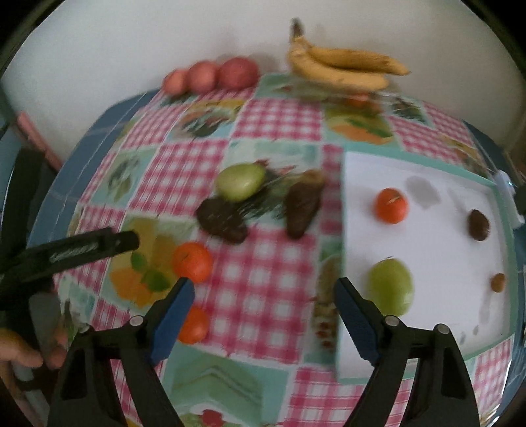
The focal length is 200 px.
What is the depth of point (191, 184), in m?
0.237
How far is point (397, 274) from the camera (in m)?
0.126
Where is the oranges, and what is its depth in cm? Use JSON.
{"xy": [192, 263], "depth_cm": 16.1}
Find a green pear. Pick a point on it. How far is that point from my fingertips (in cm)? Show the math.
Where the fingertips would meet: at (263, 281), depth ≈ 12.9 cm
Green pear: at (242, 182), depth ≈ 19.1 cm
Forward = object depth - fingertip depth = 19.1 - 12.9 = 6.2 cm
Right of the fingertips ≈ -2.0 cm
Down from the fingertips ≈ -7.8 cm
Total distance = √(forward² + right² + down²) = √(6.2² + (-2.0)² + (-7.8)²) = 10.2 cm
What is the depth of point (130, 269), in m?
0.197
